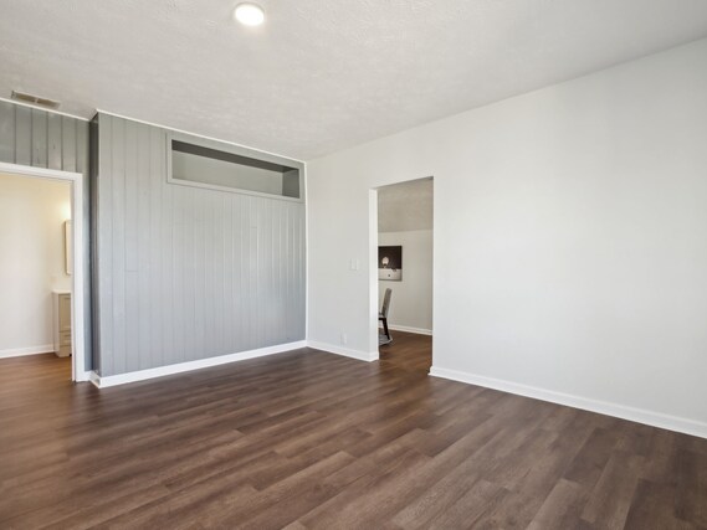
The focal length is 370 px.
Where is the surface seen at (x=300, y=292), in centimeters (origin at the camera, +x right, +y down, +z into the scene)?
(-82, 41, 562)

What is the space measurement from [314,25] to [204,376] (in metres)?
3.61

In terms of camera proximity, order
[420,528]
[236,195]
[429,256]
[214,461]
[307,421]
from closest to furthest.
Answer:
[420,528] → [214,461] → [307,421] → [236,195] → [429,256]

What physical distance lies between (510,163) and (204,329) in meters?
3.89

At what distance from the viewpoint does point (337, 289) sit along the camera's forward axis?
5303 mm

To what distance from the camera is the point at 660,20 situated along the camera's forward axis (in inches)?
101

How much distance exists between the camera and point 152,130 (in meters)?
4.07

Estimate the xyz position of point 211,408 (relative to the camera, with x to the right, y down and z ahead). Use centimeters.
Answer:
(-124, 126, 321)

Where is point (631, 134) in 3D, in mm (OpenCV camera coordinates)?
(2202, -1037, 3069)

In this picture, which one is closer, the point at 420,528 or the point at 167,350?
the point at 420,528

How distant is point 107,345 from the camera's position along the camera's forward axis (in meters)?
3.74

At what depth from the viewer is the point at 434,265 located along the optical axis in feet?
13.9

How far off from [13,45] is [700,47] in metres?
4.96

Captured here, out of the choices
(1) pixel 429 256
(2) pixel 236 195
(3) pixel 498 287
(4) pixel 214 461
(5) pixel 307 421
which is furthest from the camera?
(1) pixel 429 256

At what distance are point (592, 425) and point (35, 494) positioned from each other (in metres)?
3.69

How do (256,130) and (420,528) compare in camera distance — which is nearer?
(420,528)

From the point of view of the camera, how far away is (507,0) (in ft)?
7.60

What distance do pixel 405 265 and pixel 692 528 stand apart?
5733 mm

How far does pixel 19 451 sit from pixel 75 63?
286 centimetres

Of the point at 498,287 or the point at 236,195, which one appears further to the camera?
the point at 236,195

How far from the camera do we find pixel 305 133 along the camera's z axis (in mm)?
4484

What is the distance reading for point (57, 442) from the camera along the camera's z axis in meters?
2.53

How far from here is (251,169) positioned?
5.40 m
